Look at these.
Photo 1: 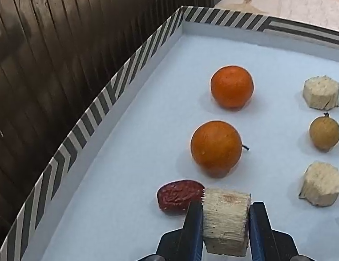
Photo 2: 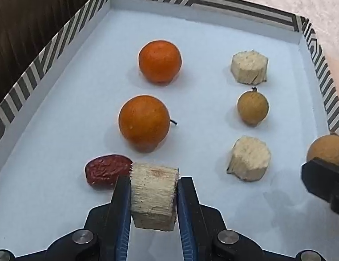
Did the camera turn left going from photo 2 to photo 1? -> yes
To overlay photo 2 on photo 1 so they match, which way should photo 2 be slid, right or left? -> right
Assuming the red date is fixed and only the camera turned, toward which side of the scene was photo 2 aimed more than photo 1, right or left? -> right
